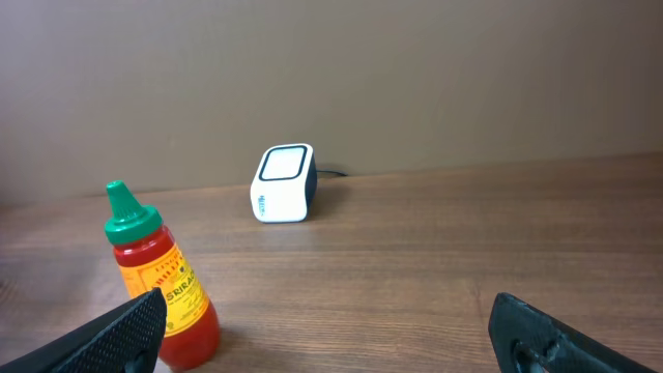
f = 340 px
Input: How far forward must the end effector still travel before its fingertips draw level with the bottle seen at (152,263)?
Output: 14.1 centimeters
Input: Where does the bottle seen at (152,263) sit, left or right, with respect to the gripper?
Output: left
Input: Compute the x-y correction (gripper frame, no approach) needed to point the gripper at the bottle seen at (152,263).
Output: left by 13.9 centimeters, down by 9.4 centimeters
